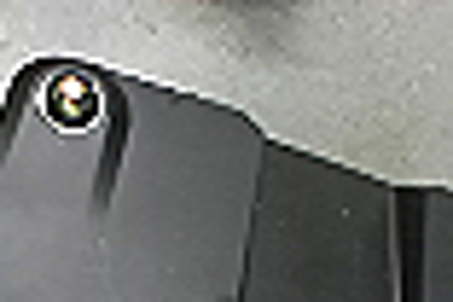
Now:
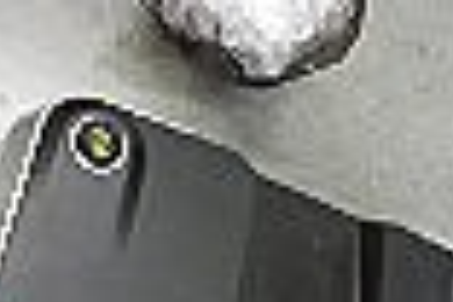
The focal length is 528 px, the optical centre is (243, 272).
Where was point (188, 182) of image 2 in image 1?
[179, 143]
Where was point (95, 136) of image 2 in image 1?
[64, 94]
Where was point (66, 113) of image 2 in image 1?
[33, 73]
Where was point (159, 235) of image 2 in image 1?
[144, 202]
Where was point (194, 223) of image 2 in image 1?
[186, 188]
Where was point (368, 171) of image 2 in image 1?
[418, 144]
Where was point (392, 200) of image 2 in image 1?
[448, 175]
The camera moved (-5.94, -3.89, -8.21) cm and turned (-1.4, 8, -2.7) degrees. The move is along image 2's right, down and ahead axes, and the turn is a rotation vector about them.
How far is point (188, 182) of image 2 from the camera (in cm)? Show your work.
In image 1: (179, 143)
Lens distortion: small
Without the rotation = (179, 143) rotated by (1.4, -8, 2.7) degrees = (109, 121)
Parallax in x = 109 - 188 = -79 px
Pixels from centre = 109 - 243 = -134 px
Depth = (focal length * move right - pixels from centre * move ahead) / parallax = (528 * (-5.94) - (-134) * (-8.21)) / (-79) = (-3136.32 - 1100.14) / (-79) = -4236.46 / (-79) = 53.6 cm
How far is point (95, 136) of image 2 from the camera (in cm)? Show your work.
In image 1: (64, 94)
Lens distortion: small
Without the rotation = (64, 94) rotated by (1.4, -8, 2.7) degrees = (-15, 58)
Parallax in x = -15 - 95 = -110 px
Pixels from centre = -15 - 243 = -258 px
Depth = (focal length * move right - pixels from centre * move ahead) / parallax = (528 * (-5.94) - (-258) * (-8.21)) / (-110) = (-3136.32 - 2118.18) / (-110) = -5254.5 / (-110) = 47.8 cm
